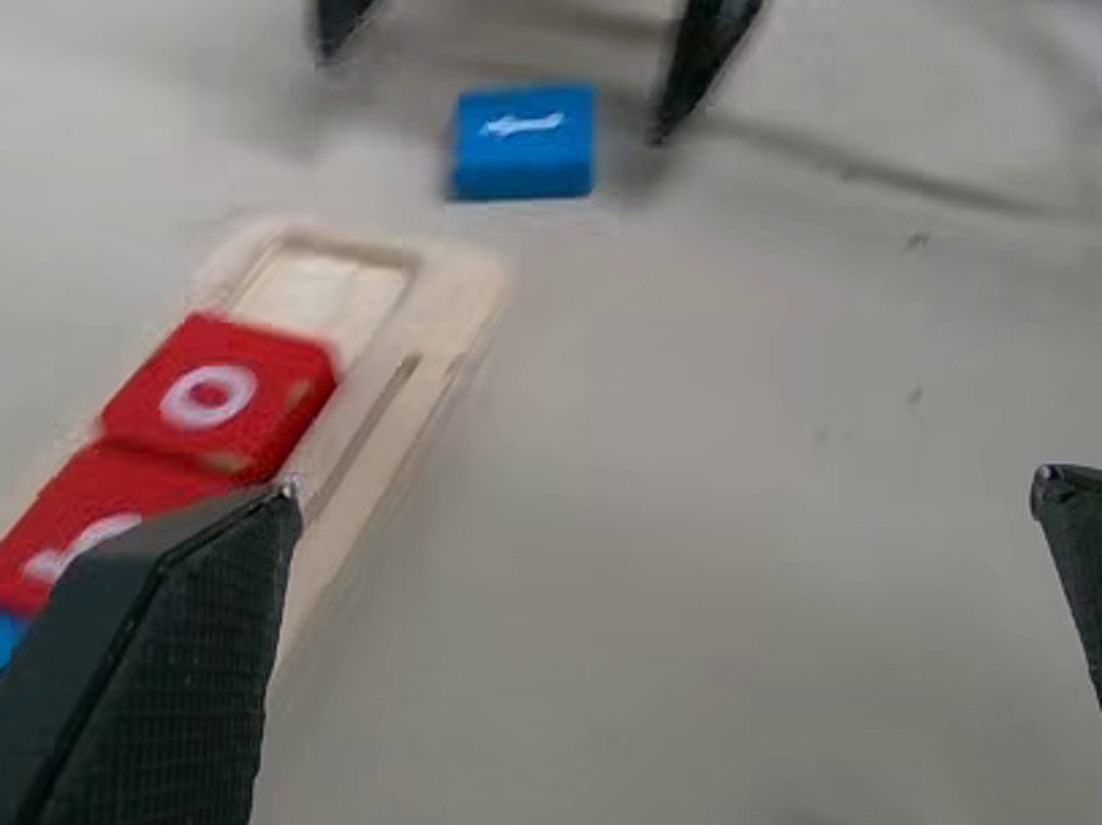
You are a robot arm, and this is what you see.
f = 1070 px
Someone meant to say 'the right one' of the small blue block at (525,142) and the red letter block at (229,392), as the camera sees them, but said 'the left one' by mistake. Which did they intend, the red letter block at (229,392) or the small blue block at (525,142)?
the small blue block
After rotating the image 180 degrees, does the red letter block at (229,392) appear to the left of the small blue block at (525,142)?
no
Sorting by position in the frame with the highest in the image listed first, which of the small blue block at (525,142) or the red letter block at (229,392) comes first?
the small blue block
